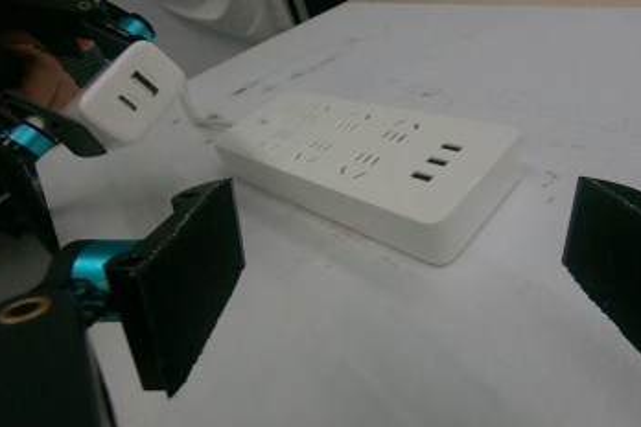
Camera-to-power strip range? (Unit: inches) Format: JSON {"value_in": 8.4}
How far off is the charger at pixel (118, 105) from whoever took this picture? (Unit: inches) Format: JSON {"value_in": 6.9}
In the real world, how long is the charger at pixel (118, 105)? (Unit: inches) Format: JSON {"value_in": 1.9}
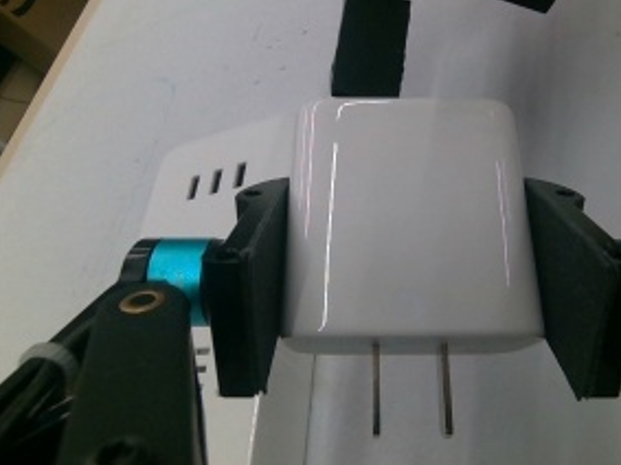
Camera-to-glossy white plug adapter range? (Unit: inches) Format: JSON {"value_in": 3.0}
